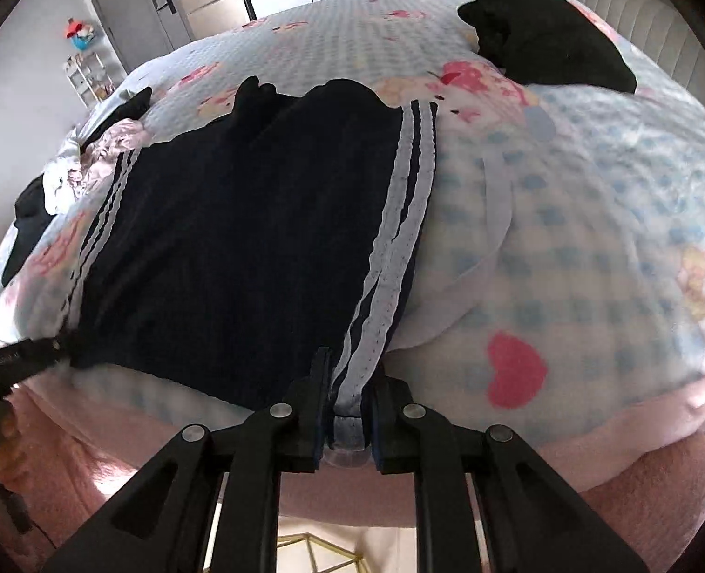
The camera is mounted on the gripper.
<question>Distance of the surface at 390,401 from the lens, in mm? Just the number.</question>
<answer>85</answer>
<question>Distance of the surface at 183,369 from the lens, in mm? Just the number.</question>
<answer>135</answer>
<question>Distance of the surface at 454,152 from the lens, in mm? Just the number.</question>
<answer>176</answer>
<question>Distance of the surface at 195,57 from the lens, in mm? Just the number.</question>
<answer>607</answer>
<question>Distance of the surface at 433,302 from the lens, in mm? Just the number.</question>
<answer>129</answer>
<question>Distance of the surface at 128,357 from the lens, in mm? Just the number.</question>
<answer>141</answer>
